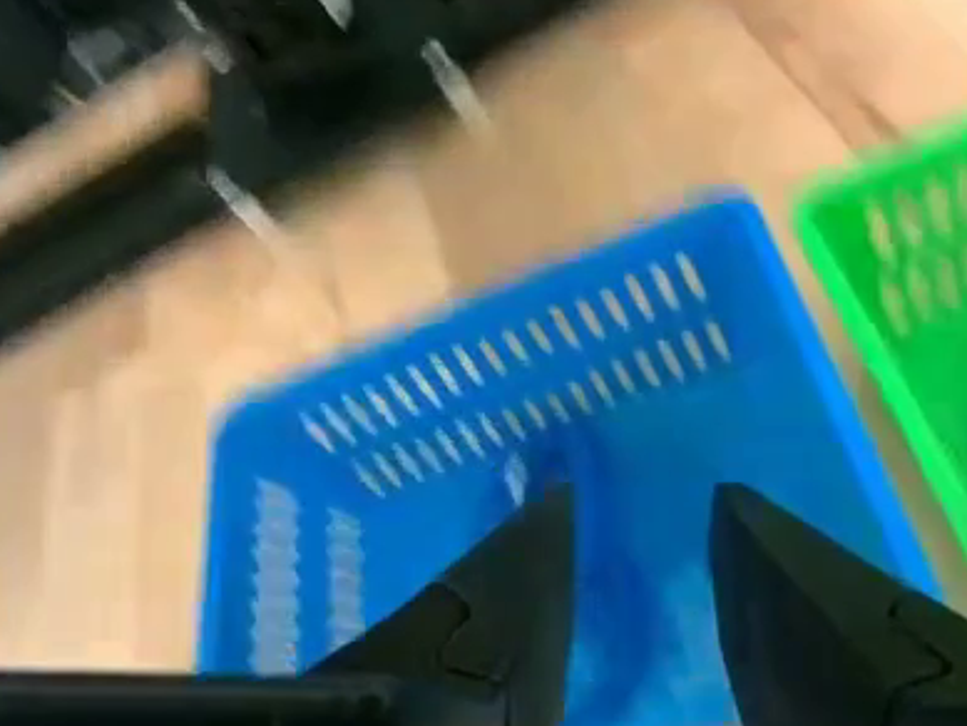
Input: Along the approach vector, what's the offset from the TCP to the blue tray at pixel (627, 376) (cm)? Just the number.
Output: 11.5
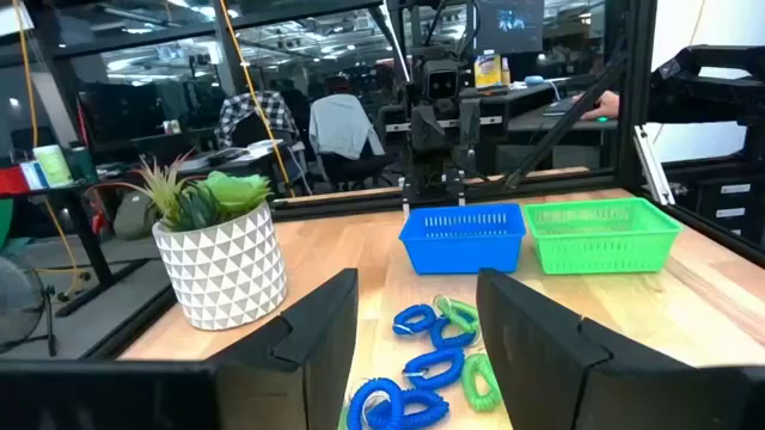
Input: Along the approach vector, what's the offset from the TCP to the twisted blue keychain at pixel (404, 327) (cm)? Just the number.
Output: 22.9
